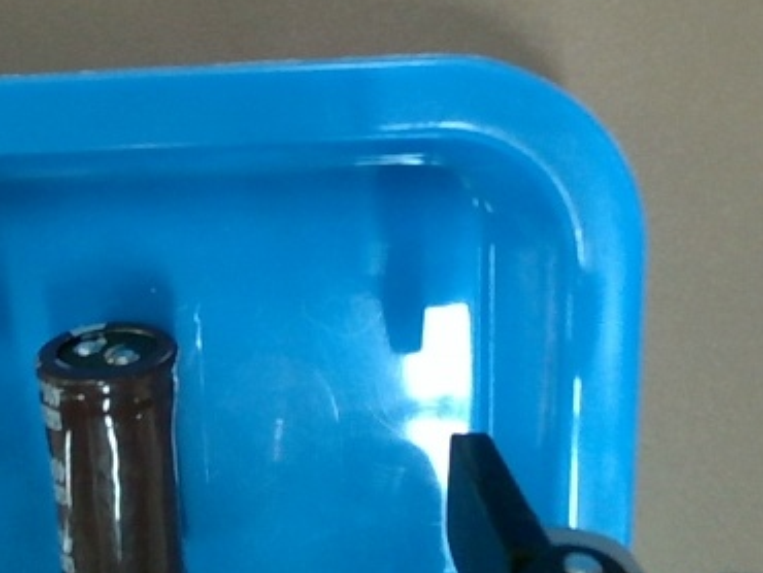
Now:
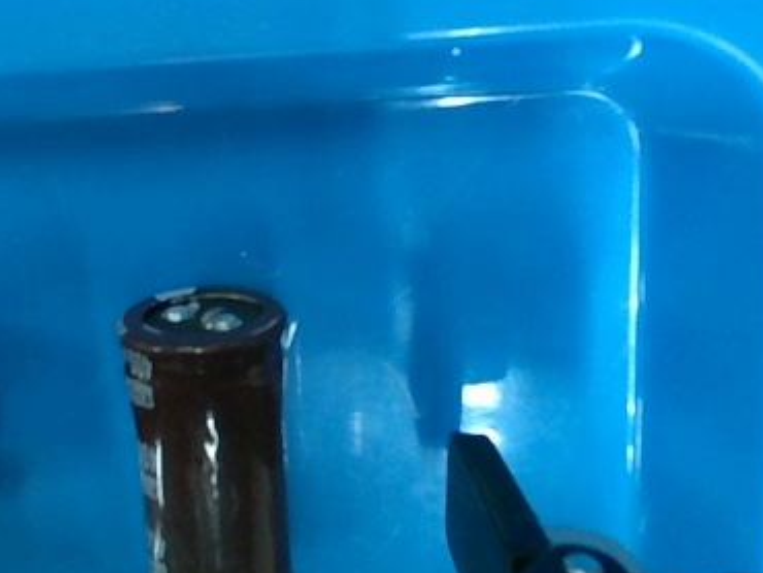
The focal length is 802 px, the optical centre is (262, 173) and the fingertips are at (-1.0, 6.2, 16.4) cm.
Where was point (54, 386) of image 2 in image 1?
out of view
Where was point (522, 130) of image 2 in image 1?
[384, 195]
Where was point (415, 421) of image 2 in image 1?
[293, 433]
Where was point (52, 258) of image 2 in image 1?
out of view
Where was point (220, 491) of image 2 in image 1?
[118, 498]
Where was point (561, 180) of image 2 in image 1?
[417, 237]
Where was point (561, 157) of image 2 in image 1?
[417, 219]
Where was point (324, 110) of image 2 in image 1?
[217, 176]
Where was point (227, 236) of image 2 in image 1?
[135, 278]
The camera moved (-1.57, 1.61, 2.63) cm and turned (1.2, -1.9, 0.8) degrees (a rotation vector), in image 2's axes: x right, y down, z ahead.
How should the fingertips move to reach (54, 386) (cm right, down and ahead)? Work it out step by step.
Match in image 1: out of view, so can't triangulate
Depth by eye ≈ 16.4 cm
Right of the camera = (x − centre x) × depth / focal length = (54 − 262) × 16.4 / 802 = -4.3 cm
Down from the camera = (y − centre y) × depth / focal length = (386 − 173) × 16.4 / 802 = 4.4 cm
Offset = (right, down, depth) − fingertips = (-4.3, 4.4, 16.4) − (-1.0, 6.2, 16.4) = (-3.3, -1.8, 0.0) cm
Between the fingers? no
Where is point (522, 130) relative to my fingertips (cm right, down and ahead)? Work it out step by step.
Match in image 1: (384, 195)
Lens distortion: small
Without the rotation = (384, 195) rotated by (-1.2, 1.9, -0.8) degrees = (412, 210)
Disparity in x = 412 − 522 = -110 px
Pixels from centre = 412 − 262 = 150 px
Depth = (focal length × move right − pixels from centre × move ahead) / disparity = (802 × (-1.57) − 150 × 2.63) / (-110) = (-1259.14 − 394.5) / (-110) = -1653.64 / (-110) = 15.0 cm
Right of the camera = (x − centre x) × depth / focal length = (522 − 262) × 15.0 / 802 = 4.9 cm
Down from the camera = (y − centre y) × depth / focal length = (130 − 173) × 15.0 / 802 = -0.8 cm
Offset = (right, down, depth) − fingertips = (4.9, -0.8, 15.0) − (-1.0, 6.2, 16.4) = (5.9, -7.0, -1.4) cm
Between the fingers? no
